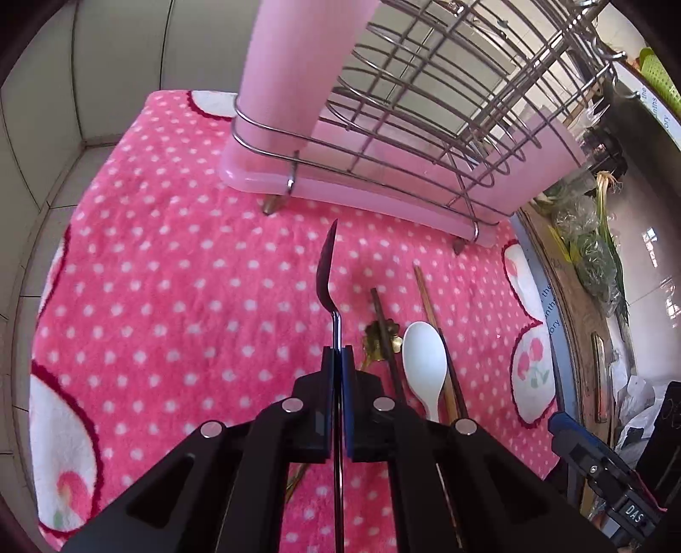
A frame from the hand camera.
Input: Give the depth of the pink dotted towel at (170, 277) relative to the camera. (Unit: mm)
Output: around 133 millimetres
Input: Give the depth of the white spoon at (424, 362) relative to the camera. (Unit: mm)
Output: around 167 millimetres
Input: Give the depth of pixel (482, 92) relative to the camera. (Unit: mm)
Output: around 690 millimetres
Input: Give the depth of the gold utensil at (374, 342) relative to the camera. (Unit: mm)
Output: around 168 millimetres
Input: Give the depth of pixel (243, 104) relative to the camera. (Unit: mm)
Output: around 122 millimetres
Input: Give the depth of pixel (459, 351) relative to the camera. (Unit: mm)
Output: around 196 millimetres
